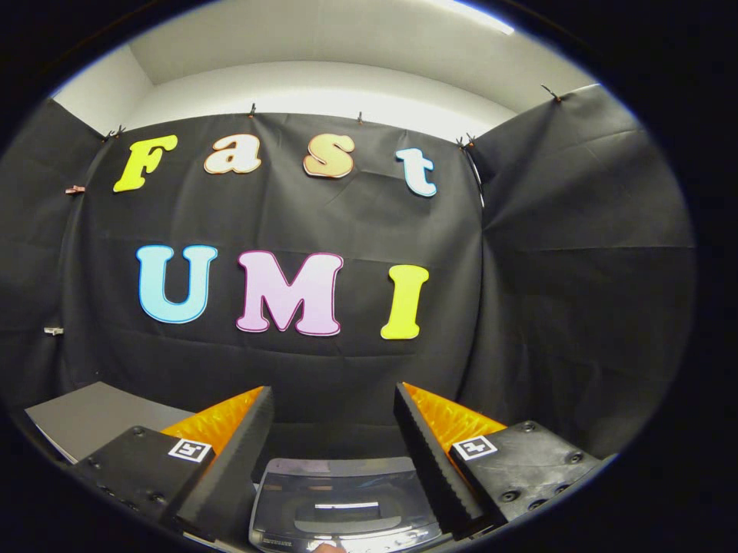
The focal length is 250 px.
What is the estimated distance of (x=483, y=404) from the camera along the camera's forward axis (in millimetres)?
807

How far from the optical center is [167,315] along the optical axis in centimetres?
64.8

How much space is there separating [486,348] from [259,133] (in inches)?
52.07

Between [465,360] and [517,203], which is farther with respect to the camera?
[465,360]

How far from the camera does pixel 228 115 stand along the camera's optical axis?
2.422 feet

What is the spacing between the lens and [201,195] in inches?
27.92

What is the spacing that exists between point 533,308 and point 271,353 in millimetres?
905

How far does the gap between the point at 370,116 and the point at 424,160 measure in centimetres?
34.3

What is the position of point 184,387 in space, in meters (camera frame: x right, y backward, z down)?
(-0.650, -0.637, 0.459)

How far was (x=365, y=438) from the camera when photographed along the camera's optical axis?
795 millimetres

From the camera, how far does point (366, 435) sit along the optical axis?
798mm

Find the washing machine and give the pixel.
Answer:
(341, 498)

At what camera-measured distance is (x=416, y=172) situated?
94.8 cm

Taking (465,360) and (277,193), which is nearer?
(277,193)

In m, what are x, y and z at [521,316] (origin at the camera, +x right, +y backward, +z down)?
(0.541, -0.757, 0.152)

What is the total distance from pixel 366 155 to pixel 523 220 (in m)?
0.662

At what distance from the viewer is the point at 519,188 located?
2.511 ft

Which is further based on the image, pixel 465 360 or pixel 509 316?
pixel 465 360
